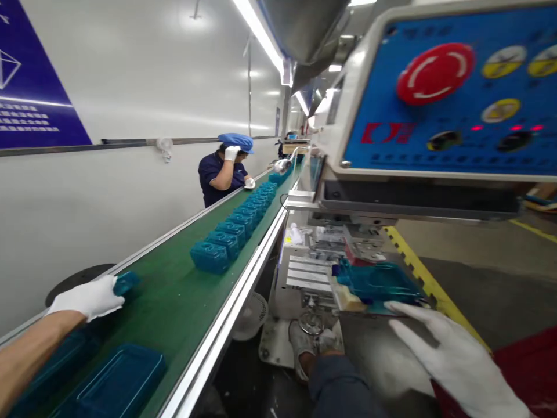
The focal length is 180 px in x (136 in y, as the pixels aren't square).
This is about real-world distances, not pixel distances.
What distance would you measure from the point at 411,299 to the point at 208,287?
47.0 cm

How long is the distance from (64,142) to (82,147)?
0.082 metres

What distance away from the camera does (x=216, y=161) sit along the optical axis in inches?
48.14

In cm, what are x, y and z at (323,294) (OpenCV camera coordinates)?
(11.3, 29.1, 47.3)

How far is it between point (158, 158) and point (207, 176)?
2.307ft

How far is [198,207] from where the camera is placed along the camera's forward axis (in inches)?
81.84

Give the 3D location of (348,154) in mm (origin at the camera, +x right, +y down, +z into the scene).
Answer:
(67, -71, 186)

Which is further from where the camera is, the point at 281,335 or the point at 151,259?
the point at 281,335

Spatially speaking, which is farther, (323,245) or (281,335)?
(281,335)

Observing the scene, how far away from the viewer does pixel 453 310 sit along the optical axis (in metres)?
1.408

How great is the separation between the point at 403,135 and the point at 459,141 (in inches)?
1.77

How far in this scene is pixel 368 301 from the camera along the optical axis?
0.350 m

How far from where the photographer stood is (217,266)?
50.7cm

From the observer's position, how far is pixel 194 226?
80.3 cm

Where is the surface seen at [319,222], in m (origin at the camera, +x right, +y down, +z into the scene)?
(0.112, 0.051, 0.522)

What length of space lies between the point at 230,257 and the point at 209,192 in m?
0.968

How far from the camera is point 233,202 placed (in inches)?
45.59

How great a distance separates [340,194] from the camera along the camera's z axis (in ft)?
0.859

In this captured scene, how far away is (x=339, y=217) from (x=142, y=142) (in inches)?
70.67

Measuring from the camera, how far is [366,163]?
189mm
